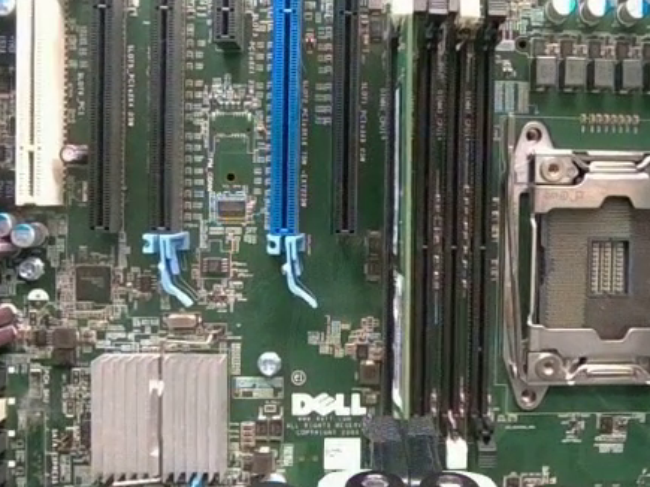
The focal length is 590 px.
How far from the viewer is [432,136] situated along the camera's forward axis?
20.4 cm

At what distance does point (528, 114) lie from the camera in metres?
0.20

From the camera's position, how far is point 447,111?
204mm

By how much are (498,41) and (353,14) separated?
51 millimetres

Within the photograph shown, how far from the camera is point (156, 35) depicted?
19.8 cm

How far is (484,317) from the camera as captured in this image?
0.21 metres

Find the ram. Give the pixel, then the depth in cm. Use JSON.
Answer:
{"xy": [401, 223], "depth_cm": 18.7}

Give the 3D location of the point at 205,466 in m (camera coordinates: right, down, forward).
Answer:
(-0.041, 0.077, 0.210)

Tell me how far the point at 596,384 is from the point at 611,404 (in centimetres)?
1.3

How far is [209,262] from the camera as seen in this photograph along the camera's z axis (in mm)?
211

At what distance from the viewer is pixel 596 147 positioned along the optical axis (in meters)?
0.21

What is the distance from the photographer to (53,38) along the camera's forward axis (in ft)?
0.66

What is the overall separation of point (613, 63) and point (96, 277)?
0.20 meters

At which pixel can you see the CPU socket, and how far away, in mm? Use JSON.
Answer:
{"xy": [608, 256], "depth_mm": 206}

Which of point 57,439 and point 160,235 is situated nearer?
point 160,235

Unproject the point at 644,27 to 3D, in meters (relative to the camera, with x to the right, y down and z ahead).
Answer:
(0.117, -0.079, 0.202)

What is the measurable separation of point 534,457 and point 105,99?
19.7cm
